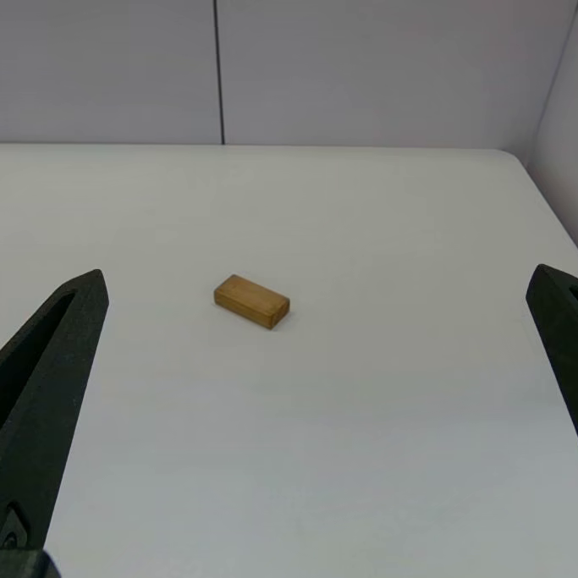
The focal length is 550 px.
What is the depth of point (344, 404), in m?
0.379
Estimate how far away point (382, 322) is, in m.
0.446
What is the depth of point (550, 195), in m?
0.643
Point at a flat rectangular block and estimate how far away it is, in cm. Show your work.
Pixel: (251, 301)
Opposite edges: (218, 286), (284, 316)
Span in the image = sqrt((284 - 218)**2 + (316 - 286)**2) = 72 px
Physical span ~ 6.2 cm
Depth = focal length * physical span / span in the image = 550 * 6.2 / 72 = 47.4 cm
